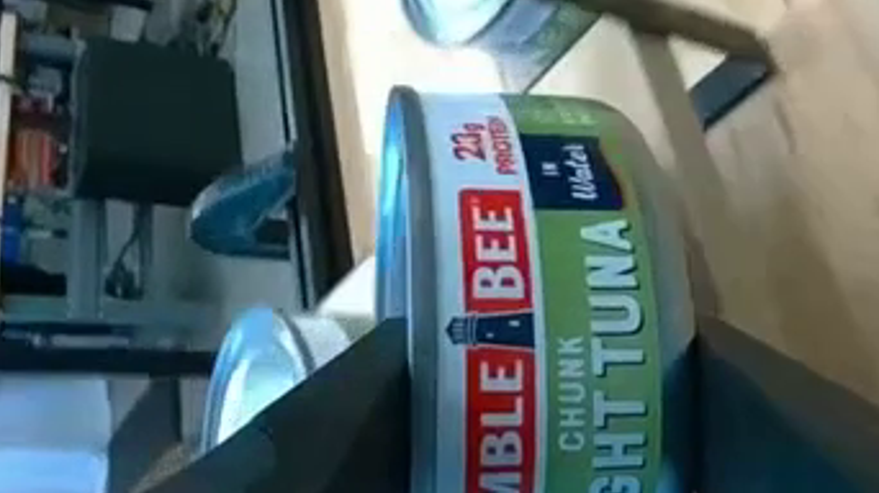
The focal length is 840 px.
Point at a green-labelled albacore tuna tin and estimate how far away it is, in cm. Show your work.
Position in the image: (533, 278)
Edge pixels: (412, 374), (684, 374)
Size in the image = 684 - 412 = 272 px
True size ~ 3.1 cm
Depth = focal length * true size / size in the image = 840 * 3.1 / 272 = 9.6 cm
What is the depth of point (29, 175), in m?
3.215
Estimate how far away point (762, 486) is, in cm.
8.1
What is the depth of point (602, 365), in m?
0.092
